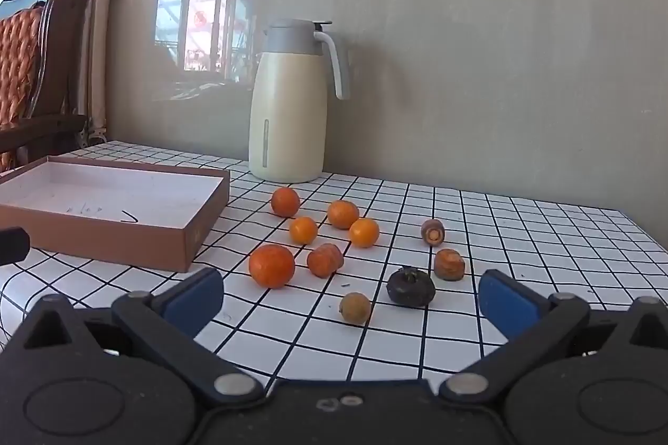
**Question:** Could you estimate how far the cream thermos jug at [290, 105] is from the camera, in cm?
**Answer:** About 63.5 centimetres.

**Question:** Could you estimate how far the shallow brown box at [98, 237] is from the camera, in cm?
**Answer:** About 34.0 centimetres.

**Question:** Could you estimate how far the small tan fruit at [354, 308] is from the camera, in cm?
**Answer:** About 30.3 centimetres.

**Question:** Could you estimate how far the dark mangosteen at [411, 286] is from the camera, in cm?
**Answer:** About 33.8 centimetres.

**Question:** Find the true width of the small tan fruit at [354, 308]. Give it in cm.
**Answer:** About 2.5 centimetres.

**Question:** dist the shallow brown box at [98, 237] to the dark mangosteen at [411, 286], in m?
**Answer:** About 0.312 metres.

